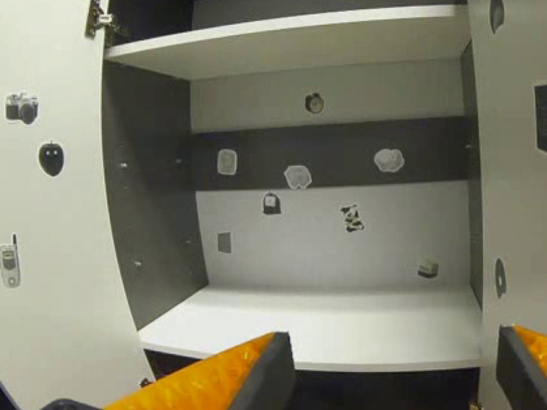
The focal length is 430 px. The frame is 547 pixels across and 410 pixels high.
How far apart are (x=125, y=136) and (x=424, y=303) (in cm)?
50.7

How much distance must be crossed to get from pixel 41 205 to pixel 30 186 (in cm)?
2.6

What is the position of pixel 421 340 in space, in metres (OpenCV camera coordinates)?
(0.170, 0.195, 0.471)

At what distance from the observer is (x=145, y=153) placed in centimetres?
59.5

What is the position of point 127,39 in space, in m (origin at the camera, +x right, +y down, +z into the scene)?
(-0.214, -0.240, 0.509)

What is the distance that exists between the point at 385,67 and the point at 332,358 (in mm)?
491

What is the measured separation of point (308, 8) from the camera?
60.2 centimetres

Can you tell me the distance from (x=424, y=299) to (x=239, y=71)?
0.501m

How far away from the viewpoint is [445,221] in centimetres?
63.3

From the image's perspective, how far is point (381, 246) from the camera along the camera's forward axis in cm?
67.2

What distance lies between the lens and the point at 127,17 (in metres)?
0.499

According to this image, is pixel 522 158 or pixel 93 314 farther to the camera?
pixel 93 314

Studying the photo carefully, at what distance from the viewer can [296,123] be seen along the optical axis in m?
0.670

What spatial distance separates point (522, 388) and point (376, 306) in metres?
0.524

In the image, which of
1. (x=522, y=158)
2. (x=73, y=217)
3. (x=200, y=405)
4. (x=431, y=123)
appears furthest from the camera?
(x=431, y=123)

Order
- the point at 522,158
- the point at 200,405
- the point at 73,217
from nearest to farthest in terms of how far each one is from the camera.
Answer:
the point at 200,405 < the point at 522,158 < the point at 73,217

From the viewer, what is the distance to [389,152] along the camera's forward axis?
63.6 centimetres

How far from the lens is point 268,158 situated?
0.696 meters

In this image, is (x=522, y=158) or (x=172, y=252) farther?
(x=172, y=252)

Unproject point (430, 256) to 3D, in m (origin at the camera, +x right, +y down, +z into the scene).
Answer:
(0.254, 0.102, 0.653)

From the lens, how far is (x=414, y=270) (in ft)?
2.186

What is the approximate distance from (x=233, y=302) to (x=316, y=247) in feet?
0.582

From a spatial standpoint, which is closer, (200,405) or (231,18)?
(200,405)
